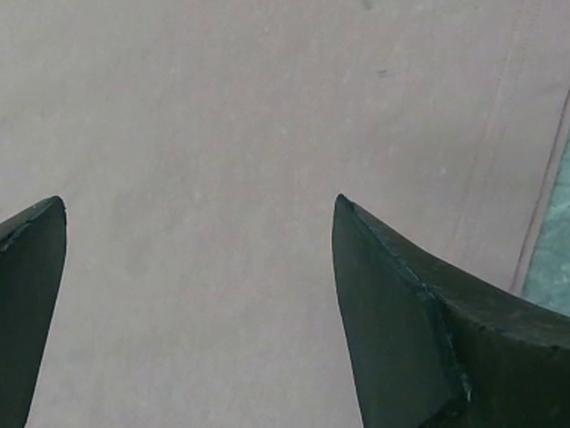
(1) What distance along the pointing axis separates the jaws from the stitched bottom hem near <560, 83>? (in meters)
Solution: Something like 0.088 meters.
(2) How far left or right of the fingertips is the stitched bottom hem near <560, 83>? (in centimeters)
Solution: Roughly 14.2 centimeters to the right.
